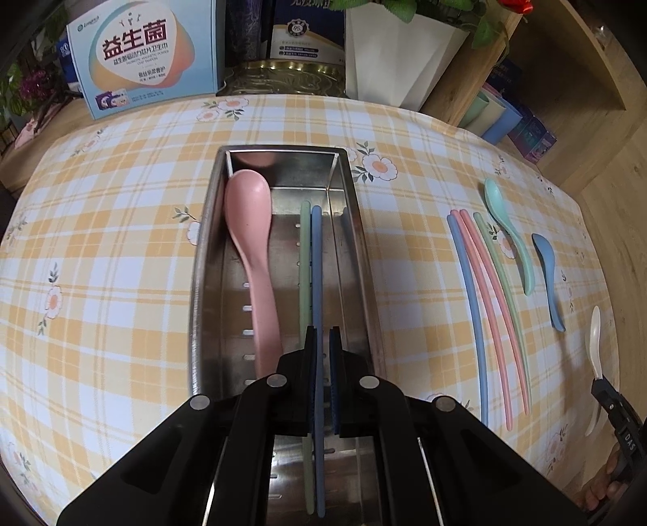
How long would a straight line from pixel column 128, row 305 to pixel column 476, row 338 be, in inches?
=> Just about 10.9 in.
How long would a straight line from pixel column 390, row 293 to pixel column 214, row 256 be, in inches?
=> Just about 4.9 in.
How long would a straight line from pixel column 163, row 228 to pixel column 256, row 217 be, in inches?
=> Just about 3.1 in.
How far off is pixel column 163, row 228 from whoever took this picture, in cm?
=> It's about 16.8 cm away.
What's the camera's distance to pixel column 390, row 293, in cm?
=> The depth is 18.0 cm.
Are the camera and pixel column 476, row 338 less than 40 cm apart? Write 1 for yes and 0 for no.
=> 1
